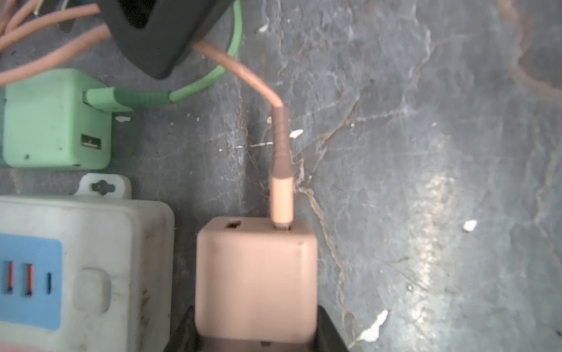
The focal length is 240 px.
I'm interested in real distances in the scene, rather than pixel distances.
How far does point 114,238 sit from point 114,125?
0.205 ft

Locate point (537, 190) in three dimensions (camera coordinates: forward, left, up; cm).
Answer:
(10.2, -9.7, -0.5)

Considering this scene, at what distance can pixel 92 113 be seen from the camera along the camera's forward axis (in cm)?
10.1

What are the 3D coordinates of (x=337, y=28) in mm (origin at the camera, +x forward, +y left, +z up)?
(109, -24, 61)

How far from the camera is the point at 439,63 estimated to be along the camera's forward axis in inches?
4.17

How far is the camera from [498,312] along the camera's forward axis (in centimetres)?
10.1

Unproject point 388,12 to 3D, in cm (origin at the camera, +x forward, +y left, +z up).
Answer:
(10.8, -4.5, 6.5)

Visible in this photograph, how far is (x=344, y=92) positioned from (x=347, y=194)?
1.65 inches

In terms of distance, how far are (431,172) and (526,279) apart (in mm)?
51

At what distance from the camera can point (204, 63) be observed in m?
0.113

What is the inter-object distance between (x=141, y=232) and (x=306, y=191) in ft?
0.227

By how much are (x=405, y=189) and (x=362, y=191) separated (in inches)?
0.66

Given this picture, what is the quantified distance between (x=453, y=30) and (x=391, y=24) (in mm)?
24

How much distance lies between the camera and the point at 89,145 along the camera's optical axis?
101 millimetres

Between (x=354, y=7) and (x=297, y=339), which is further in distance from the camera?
(x=354, y=7)

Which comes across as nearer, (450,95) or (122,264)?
(122,264)

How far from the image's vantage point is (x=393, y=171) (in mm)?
106

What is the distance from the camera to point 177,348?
6.6 cm

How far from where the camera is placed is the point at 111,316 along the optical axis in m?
0.081

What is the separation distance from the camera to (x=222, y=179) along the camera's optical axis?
0.362ft
